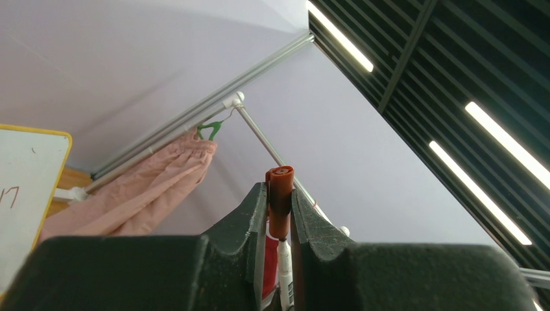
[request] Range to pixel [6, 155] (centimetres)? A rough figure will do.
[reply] 36 centimetres
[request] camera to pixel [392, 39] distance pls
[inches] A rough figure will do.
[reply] 89 inches
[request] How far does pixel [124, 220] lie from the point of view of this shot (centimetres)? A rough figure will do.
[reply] 55 centimetres
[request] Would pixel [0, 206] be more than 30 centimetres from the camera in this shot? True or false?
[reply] True
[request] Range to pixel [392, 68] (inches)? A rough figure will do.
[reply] 98 inches
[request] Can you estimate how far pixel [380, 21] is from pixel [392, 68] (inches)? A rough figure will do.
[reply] 17 inches
